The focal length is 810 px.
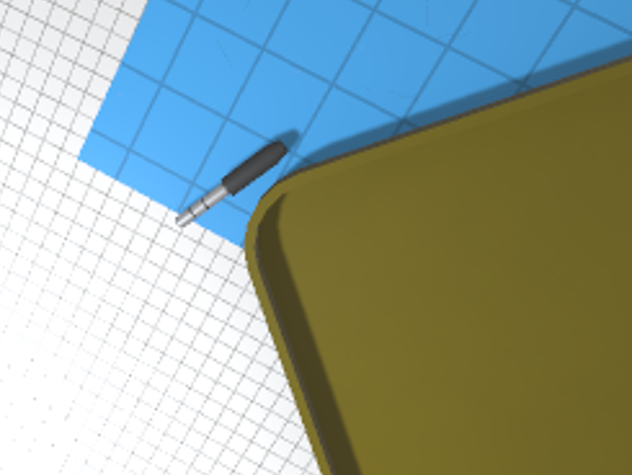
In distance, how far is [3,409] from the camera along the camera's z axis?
424 mm

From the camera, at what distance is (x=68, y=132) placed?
0.388 metres

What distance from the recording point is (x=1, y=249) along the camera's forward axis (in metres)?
0.403

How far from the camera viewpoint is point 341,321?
1.325ft

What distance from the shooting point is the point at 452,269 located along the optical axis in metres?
0.397

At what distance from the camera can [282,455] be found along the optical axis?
42.5 cm

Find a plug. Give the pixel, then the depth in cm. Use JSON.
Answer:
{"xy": [236, 181], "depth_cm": 38.2}

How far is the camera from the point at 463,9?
373 mm

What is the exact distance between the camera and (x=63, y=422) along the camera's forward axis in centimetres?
42.5
